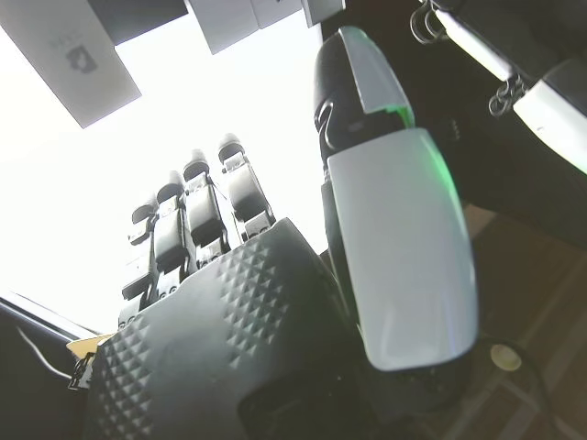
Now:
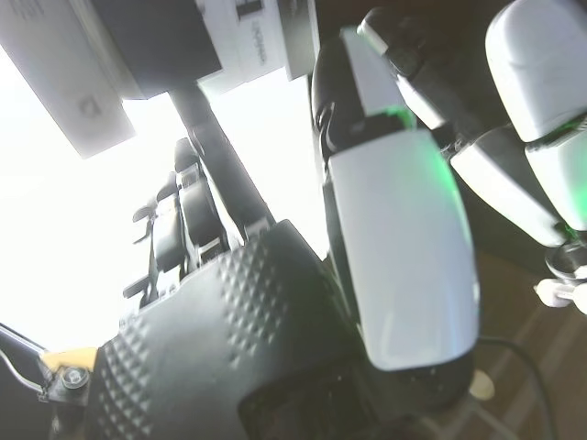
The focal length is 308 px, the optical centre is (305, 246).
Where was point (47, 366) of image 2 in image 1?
[74, 353]
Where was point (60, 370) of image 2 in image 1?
[87, 357]
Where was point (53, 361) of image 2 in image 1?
[80, 349]
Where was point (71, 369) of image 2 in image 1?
hidden
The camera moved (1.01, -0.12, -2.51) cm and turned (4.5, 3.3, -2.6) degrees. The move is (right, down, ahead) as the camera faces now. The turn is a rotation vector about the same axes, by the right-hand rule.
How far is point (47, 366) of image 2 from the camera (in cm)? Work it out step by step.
In image 1: (74, 353)
Lens distortion: too large to triangulate
Depth by eye ≈ 30.9 cm
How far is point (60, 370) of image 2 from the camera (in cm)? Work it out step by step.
In image 1: (87, 357)
Lens distortion: too large to triangulate
Depth by eye ≈ 30.2 cm
